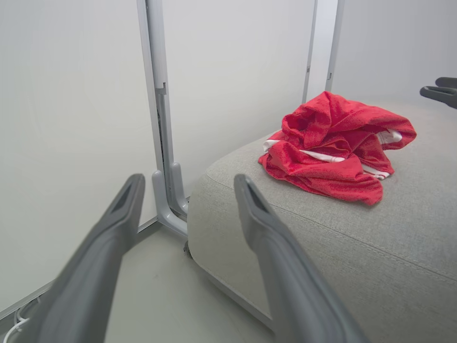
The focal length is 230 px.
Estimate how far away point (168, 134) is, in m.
0.744
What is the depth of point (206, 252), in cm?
51.7
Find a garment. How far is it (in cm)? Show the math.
Pixel: (324, 155)
Endpoints: (282, 124), (392, 169)
Size in the image = sqrt((392 - 282)**2 + (169 - 124)**2) = 119 px
Physical size ~ 19.4 cm
Distance = focal length * physical size / size in the image = 230 * 19.4 / 119 = 37.5 cm
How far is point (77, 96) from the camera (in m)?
0.517
